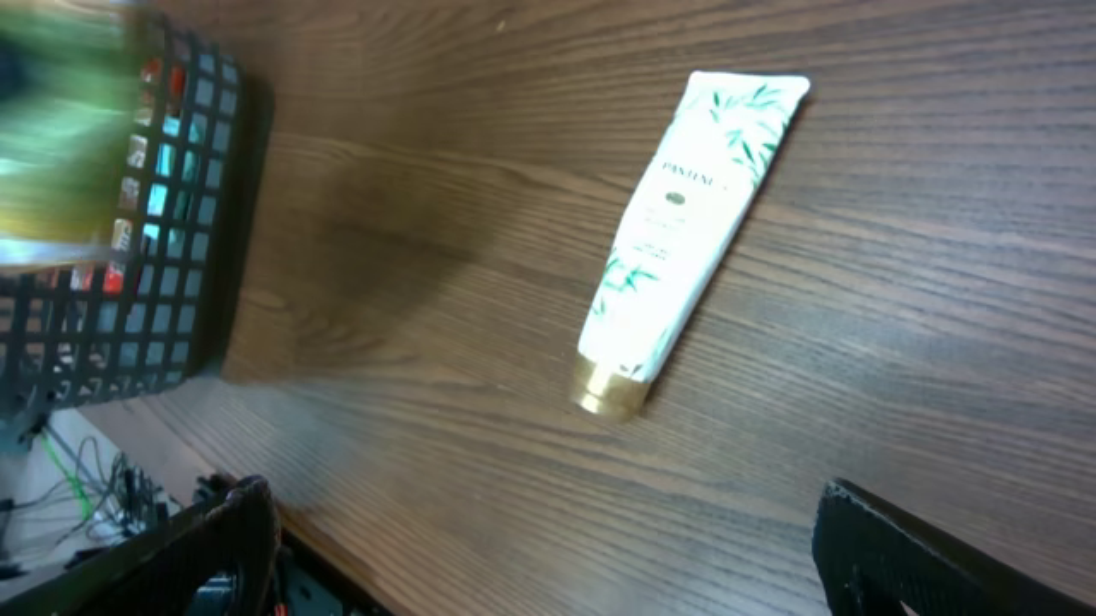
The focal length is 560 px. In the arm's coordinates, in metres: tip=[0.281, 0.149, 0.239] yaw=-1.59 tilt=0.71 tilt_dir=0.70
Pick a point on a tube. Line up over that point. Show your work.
Tube: at (737, 110)
Spot straight below the gripper: (765, 401)
Gap right in the image ≈ -0.007 m
Gap up in the image ≈ 0.163 m
Image right, in the arm's axes = (cos(yaw), sin(yaw)) = (cos(-1.59), sin(-1.59)) = (-0.019, -1.000)
Image up, in the arm's axes = (-sin(yaw), cos(yaw)) = (1.000, -0.019)
Move = gap right * image right + gap up * image up = -0.007 * (-0.019, -1.000) + 0.163 * (1.000, -0.019) = (0.163, 0.004) m
New position = tip + move = (0.281, 0.149) + (0.163, 0.004) = (0.444, 0.153) m
Length of the move = sqrt(0.163^2 + 0.004^2) = 0.163 m
Already lined up (within 0.02 m)? 0.163 >= 0.02, so no
